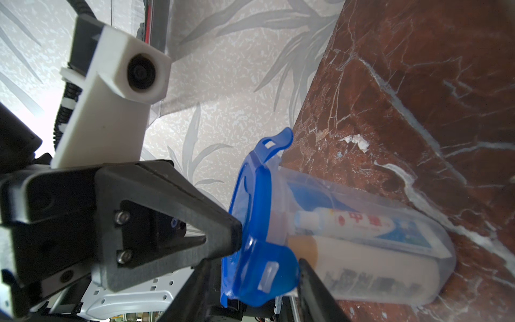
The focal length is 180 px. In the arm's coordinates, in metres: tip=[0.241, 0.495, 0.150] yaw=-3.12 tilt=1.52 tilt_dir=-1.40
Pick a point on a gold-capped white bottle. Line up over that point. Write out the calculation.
Gold-capped white bottle: pixel (362, 267)
Going straight down, the gripper lands at: (338, 281)
Error right in the image ≈ 0.010 m
Error up in the image ≈ 0.005 m
Image right, in the arm's axes = (cos(yaw), sin(yaw)) = (cos(-3.12), sin(-3.12)) = (-1.000, -0.022)
Image up, in the arm's axes = (-sin(yaw), cos(yaw)) = (0.022, -1.000)
Move = error right × image right + error up × image up = 0.010 × (-1.000, -0.022) + 0.005 × (0.022, -1.000) = (-0.010, -0.005) m
Target = tip + move = (0.241, 0.495) + (-0.010, -0.005) = (0.231, 0.490) m
Distance to move = √((-0.010)² + (-0.005)²) = 0.011 m
Lined up before moving (within 0.02 m)? 0.011 < 0.02, so yes
